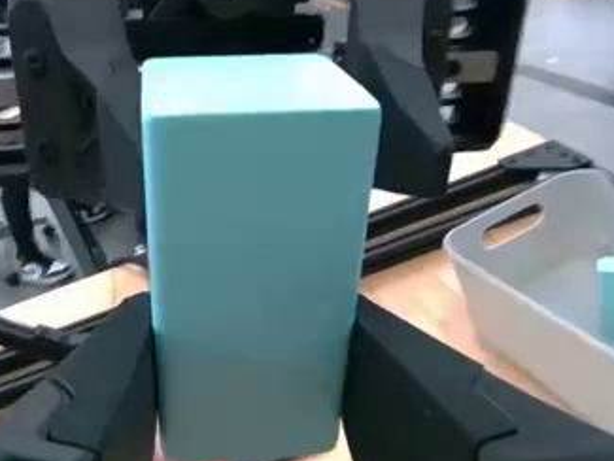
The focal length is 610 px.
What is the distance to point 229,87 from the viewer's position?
0.083 m

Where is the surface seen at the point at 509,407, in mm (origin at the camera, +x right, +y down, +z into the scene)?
(21, 19, 71)

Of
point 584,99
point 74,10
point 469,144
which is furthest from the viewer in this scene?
point 584,99

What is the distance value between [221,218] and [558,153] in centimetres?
63.1

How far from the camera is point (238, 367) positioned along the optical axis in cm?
9.3

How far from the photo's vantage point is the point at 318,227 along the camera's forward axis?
85 mm

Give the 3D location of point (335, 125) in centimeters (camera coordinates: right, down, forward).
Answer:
(0.3, -1.3, 7.9)

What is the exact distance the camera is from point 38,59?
5.94 inches

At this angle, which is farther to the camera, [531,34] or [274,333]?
[531,34]

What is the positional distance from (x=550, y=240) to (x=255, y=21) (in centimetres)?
39.6

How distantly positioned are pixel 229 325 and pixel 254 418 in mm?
19

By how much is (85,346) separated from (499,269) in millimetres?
465

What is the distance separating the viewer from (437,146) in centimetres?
14.0

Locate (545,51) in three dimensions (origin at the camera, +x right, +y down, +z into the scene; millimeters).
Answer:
(1120, -862, 3157)

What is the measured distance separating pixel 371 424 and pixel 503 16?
0.538ft

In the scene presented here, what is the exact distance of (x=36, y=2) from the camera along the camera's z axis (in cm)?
14.9

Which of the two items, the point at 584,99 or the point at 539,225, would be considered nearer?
the point at 539,225

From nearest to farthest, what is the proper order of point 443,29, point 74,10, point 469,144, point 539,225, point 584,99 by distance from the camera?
1. point 74,10
2. point 443,29
3. point 469,144
4. point 539,225
5. point 584,99

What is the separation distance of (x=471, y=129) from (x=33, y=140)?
146 mm

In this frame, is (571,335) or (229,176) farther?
(571,335)

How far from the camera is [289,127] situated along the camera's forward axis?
7.8cm

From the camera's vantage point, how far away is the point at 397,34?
0.535 ft

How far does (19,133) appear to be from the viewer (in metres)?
0.179
